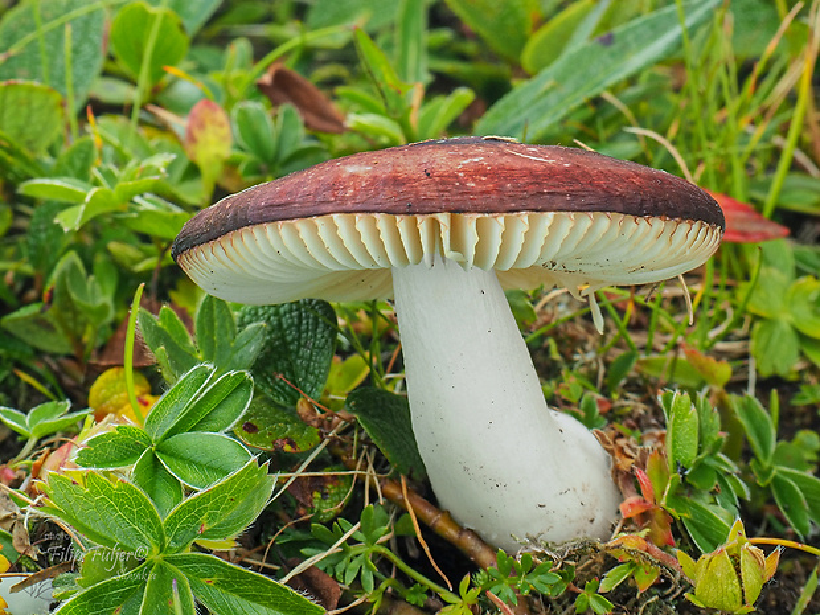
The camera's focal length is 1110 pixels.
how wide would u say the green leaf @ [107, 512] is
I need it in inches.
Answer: Around 0.3 in across.
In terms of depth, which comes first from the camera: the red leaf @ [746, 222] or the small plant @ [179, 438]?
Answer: The small plant is the nearer one.
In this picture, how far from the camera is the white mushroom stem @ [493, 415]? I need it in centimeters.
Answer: I'd estimate 13.4 cm.
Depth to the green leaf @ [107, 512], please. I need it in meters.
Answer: About 0.115 m.
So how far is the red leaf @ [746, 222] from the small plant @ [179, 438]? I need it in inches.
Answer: I'd say 3.7 in.
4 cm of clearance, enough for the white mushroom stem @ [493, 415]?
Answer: Yes
